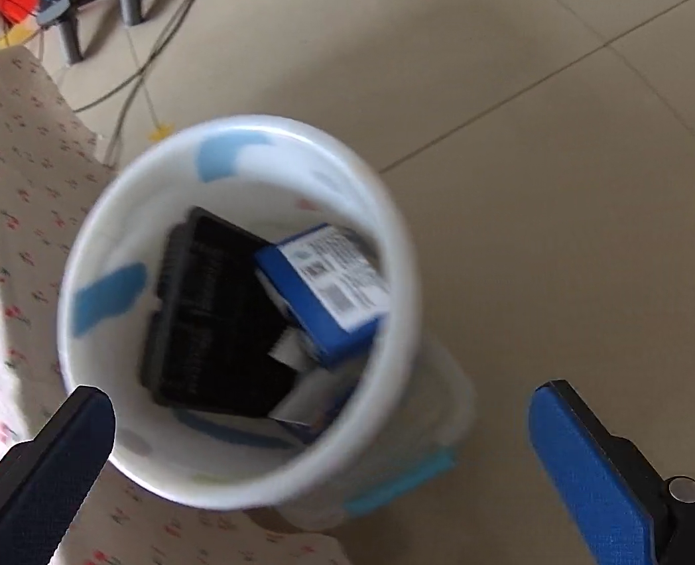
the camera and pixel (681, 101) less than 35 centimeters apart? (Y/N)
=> N
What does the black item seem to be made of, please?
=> Plastic
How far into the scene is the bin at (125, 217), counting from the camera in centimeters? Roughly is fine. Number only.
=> 25
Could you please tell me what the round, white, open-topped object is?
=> A bin
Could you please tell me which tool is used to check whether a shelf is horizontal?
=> A spirit level
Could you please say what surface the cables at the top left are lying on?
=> The tiled floor
